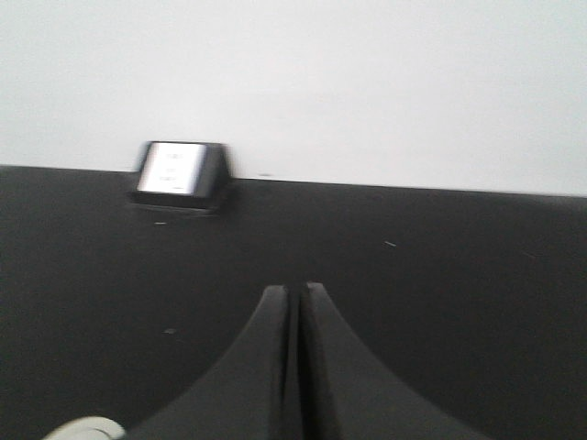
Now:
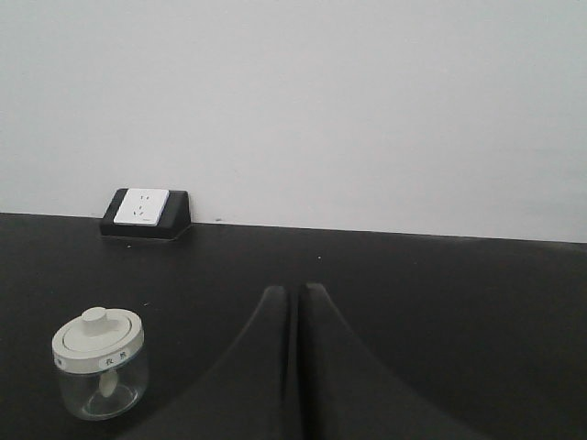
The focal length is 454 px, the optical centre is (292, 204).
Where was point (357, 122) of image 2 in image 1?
[449, 47]
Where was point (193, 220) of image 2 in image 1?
[233, 176]
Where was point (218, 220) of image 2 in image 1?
[262, 175]
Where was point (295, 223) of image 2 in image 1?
[361, 180]
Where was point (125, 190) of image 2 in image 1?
[156, 144]
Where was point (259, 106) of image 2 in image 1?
[303, 32]
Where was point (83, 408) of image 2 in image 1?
out of view
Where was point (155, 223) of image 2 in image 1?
[188, 191]
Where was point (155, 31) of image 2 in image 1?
out of view
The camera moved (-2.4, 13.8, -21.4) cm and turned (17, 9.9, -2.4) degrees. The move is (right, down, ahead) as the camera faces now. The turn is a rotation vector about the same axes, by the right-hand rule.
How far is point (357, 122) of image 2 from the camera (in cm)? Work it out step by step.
Same point in image 1: (449, 47)
Lens distortion: small
Without the rotation = (449, 47) rotated by (-17, -9.9, 2.4) degrees = (362, 196)
Parallax in y = 196 - 122 = 74 px
Pixels from centre = 196 - 204 = -8 px
Depth = (focal length · move down - pixels from centre · move ahead) / parallax = (454 · 13.8 - (-8) · (-21.4)) / 74 = (6265.2 - 171.2) / 74 = 6094 / 74 = 82.4 cm
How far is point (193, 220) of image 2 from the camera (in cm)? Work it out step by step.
Same point in image 1: (233, 176)
Lens distortion: small
Without the rotation = (233, 176) rotated by (-17, -9.9, 2.4) degrees = (146, 310)
Parallax in y = 310 - 220 = 90 px
Pixels from centre = 310 - 204 = 106 px
Depth = (focal length · move down - pixels from centre · move ahead) / parallax = (454 · 13.8 - 106 · (-21.4)) / 90 = (6265.2 - (-2268.4)) / 90 = 8533.6 / 90 = 94.8 cm
